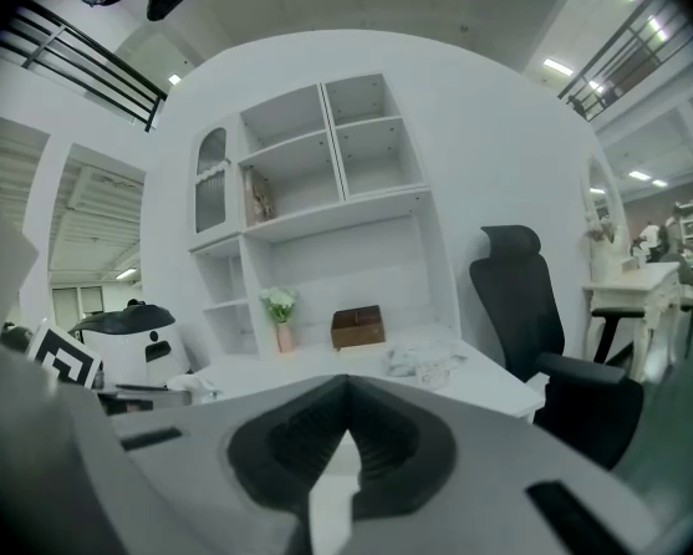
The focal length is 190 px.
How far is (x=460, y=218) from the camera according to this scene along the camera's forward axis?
29.82 inches

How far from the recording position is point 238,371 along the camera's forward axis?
1.899 ft

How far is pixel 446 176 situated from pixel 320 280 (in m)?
0.769

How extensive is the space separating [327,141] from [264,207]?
382mm

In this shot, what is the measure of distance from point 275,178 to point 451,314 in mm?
956

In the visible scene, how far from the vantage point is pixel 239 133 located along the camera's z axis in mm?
662

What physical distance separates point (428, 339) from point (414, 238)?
0.436m

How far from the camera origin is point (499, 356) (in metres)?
0.732

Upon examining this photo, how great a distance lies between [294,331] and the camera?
2.687ft

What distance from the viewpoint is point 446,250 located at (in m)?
0.545

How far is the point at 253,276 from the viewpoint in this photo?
0.684 meters

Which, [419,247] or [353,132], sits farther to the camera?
[419,247]

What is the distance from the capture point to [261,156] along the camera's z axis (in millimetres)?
656

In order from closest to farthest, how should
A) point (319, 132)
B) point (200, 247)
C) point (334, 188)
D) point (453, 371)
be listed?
point (453, 371) → point (319, 132) → point (200, 247) → point (334, 188)

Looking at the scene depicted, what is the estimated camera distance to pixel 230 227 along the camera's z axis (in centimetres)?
63.4

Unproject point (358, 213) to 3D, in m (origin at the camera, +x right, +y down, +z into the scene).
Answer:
(0.045, -0.242, 0.688)

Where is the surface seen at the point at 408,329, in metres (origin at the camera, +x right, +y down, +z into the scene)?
(0.259, 0.216, 0.741)

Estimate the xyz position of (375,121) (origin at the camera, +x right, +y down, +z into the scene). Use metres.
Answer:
(0.097, -0.576, 0.577)

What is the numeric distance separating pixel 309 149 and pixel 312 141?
53mm

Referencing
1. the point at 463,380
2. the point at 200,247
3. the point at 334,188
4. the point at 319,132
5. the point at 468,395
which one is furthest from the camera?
the point at 334,188

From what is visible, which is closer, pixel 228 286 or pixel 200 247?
pixel 200 247

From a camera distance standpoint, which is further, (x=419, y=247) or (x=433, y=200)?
(x=419, y=247)

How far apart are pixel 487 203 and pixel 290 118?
1055mm
